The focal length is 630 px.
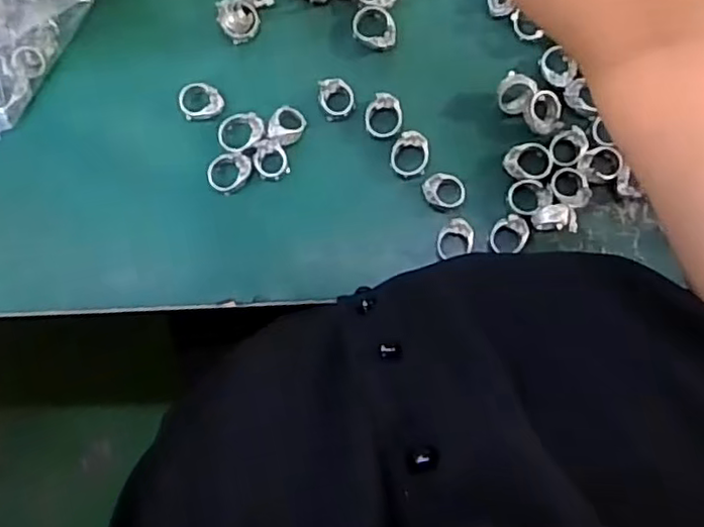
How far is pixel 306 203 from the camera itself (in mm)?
444

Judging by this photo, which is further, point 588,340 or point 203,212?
point 203,212

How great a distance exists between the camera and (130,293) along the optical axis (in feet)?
1.44

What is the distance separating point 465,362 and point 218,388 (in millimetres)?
113

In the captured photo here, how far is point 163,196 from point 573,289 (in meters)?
0.30

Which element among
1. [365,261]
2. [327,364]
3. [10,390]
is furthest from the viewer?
[10,390]

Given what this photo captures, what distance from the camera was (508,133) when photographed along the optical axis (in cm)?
43.2

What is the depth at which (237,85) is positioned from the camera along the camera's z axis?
0.46 m

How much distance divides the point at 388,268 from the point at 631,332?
21.9 centimetres

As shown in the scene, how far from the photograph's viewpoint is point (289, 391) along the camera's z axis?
26.3cm

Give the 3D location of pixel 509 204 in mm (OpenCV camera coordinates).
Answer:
(105, -39, 421)

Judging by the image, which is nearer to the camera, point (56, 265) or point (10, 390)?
point (56, 265)

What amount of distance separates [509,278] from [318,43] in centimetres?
25.3

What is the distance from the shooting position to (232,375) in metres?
0.29

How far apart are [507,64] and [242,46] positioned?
7.43 inches

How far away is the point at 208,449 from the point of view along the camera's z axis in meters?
0.25

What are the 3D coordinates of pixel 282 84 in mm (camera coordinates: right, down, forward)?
(-50, -128, 452)

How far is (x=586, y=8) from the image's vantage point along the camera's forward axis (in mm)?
241

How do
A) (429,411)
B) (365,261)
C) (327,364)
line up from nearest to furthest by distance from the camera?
1. (429,411)
2. (327,364)
3. (365,261)

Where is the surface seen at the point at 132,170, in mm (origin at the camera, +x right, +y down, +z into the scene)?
(-158, -67, 455)

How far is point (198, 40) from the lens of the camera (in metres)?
0.46

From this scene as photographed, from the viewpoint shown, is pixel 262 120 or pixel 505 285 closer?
pixel 505 285

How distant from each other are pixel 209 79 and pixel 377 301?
0.824 ft
